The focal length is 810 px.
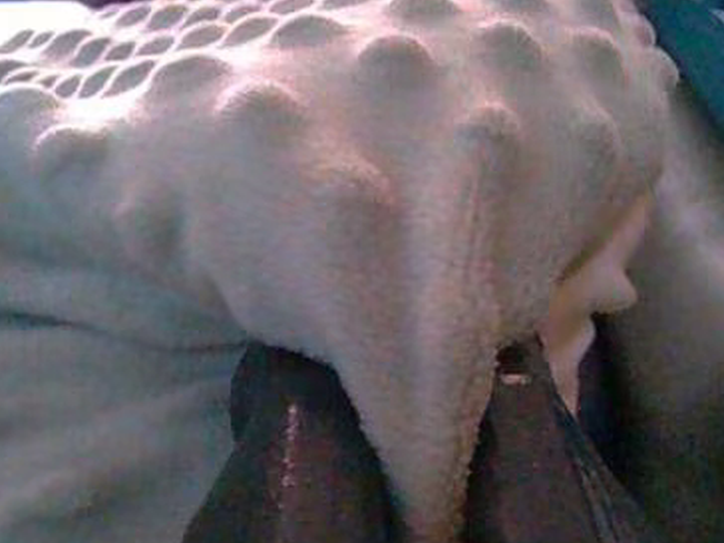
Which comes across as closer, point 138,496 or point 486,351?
point 486,351

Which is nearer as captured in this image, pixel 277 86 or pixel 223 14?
pixel 277 86

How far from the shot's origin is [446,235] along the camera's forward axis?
0.237ft

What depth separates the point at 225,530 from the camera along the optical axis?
6.0 cm

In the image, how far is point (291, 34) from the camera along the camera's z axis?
108 mm

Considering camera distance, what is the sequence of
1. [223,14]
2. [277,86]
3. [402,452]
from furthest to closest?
[223,14]
[277,86]
[402,452]

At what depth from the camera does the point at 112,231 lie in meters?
0.096

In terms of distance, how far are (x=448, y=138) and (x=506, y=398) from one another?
28 mm

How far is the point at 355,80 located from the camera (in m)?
0.089

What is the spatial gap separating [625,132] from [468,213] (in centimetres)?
3.9

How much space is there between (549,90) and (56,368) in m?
0.071

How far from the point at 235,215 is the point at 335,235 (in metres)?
0.013

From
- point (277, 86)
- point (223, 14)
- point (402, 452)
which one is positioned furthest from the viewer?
point (223, 14)

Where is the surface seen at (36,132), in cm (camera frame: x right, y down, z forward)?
(-4.2, -1.8, 10.2)

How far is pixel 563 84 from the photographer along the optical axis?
10.2 cm

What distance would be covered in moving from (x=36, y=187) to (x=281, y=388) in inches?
2.02

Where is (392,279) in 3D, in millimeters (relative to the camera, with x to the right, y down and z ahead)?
(3, 1, 70)

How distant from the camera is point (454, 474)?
0.209ft

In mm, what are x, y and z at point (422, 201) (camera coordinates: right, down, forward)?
(6, -6, 76)

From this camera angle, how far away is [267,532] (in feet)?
0.188

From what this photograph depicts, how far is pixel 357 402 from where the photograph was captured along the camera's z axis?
0.066 m

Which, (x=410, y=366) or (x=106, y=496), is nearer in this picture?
(x=410, y=366)
